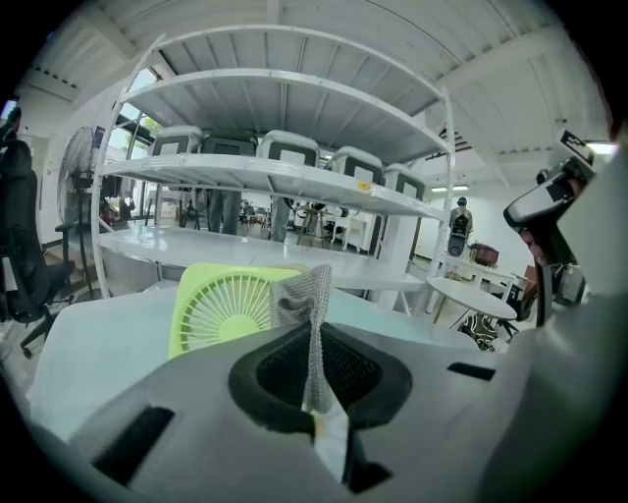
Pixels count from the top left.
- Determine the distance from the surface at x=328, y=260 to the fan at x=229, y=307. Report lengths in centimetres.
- Around 77.0 centimetres
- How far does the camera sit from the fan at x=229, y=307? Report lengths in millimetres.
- Around 123 millimetres
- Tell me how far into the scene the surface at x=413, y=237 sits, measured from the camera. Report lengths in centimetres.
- Around 119.7 centimetres
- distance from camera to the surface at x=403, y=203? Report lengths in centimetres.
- Around 60.0 centimetres
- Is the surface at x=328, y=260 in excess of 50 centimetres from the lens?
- Yes
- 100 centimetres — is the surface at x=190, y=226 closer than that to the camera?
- No
